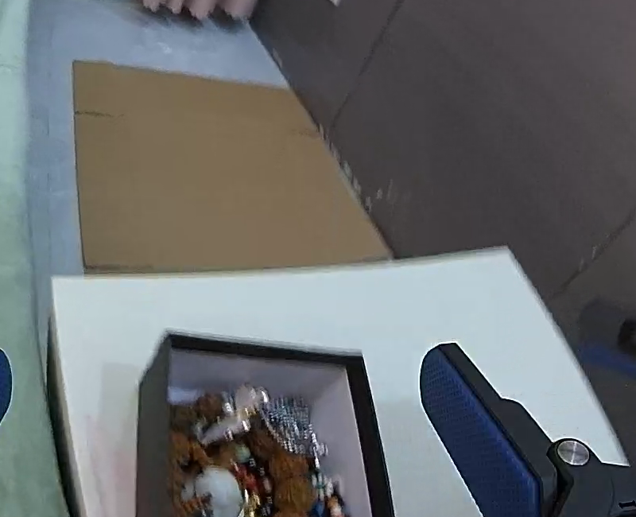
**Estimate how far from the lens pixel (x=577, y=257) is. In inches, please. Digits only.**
30.0

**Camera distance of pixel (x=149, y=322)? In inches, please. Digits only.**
10.5

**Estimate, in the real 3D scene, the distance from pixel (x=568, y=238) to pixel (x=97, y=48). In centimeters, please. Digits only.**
124.7

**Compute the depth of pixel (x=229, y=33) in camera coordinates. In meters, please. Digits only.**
1.554

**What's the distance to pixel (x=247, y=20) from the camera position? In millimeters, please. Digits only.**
1645

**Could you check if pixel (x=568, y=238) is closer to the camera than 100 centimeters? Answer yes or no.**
Yes

